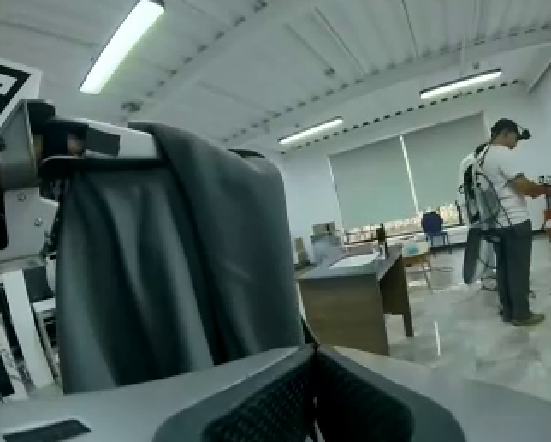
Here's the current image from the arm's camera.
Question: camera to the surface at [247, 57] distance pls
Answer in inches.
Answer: roughly 99.7 in

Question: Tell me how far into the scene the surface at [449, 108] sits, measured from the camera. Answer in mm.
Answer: roughly 3782 mm

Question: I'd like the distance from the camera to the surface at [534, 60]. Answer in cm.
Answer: roughly 239.7 cm

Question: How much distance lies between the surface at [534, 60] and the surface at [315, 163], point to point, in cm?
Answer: roughly 432.9 cm

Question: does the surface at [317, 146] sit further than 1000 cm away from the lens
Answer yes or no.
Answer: no

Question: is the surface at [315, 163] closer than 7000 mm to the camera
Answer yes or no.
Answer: yes

